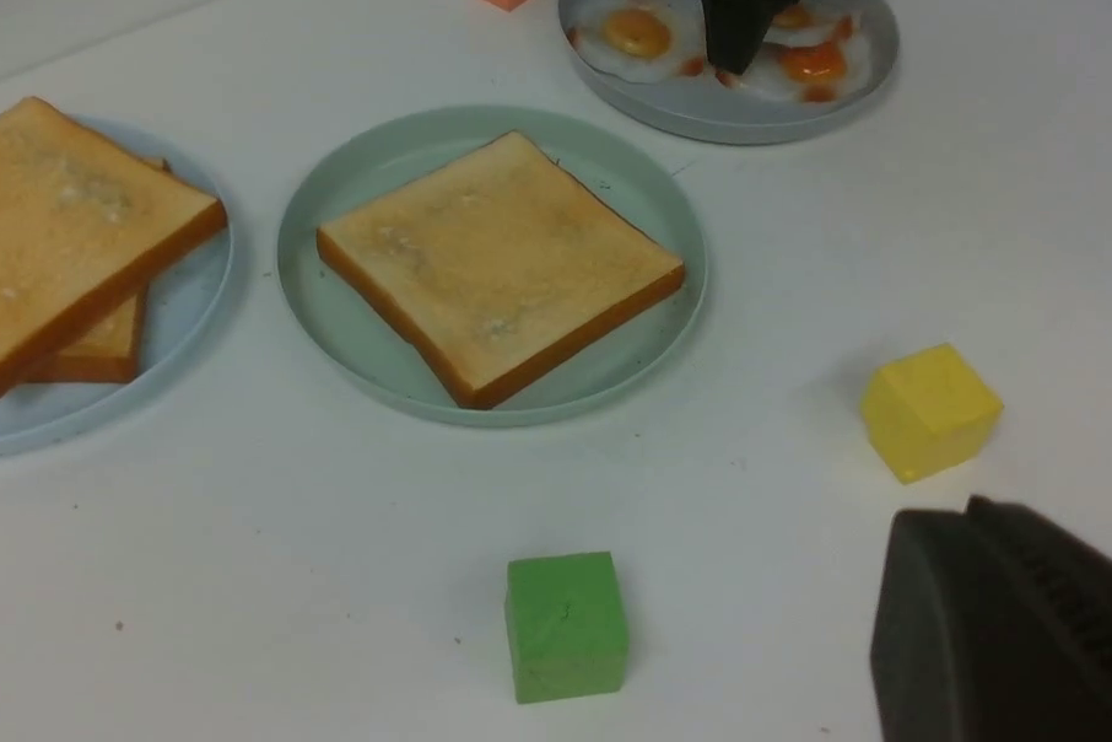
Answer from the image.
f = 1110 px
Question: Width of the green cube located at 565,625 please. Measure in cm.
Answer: That'd be about 3.7 centimetres.

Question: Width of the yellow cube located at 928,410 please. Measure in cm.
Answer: That'd be about 4.7 centimetres.

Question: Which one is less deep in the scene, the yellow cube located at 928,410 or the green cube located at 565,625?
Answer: The green cube sits closer.

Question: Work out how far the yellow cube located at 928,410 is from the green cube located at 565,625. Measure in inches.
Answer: Estimated: 6.4 inches.

